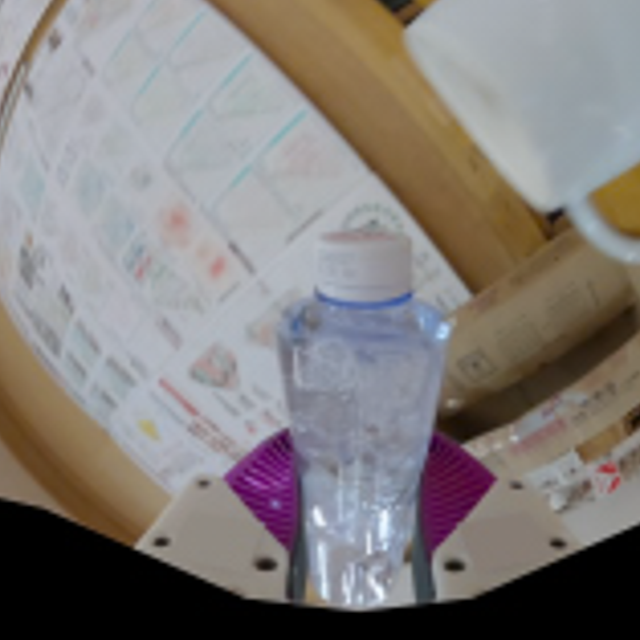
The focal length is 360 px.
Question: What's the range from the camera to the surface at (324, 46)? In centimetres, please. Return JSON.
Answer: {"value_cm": 37.2}

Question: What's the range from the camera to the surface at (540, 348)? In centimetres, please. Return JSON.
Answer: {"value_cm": 34.2}

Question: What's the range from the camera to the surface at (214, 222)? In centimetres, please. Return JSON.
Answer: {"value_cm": 52.7}

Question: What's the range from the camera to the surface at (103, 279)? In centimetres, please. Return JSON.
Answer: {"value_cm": 65.5}

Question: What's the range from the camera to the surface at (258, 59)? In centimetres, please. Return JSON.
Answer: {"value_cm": 38.4}

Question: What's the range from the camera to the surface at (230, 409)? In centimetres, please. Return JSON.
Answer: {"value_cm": 74.6}

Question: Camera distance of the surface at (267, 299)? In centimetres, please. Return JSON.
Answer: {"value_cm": 57.0}

